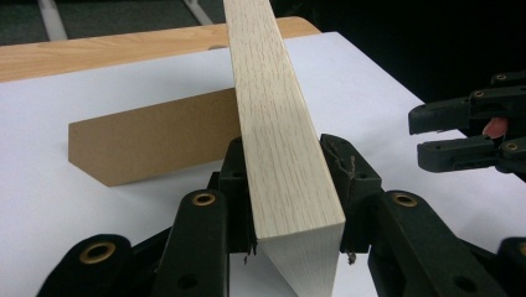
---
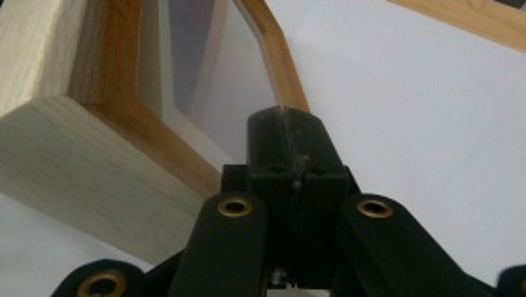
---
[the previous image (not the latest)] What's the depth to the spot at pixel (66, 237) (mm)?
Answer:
Close to 207 mm.
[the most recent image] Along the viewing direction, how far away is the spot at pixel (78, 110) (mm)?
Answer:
The camera is 65 mm from the spot at pixel (78, 110).
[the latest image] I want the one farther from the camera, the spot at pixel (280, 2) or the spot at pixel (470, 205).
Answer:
The spot at pixel (280, 2), I'd say.
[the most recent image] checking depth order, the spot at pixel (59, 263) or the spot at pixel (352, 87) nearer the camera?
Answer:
That would be the spot at pixel (59, 263).
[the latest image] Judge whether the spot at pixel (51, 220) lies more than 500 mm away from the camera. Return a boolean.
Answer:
False
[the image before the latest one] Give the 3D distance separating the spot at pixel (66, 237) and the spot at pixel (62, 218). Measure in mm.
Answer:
The distance is about 18 mm.
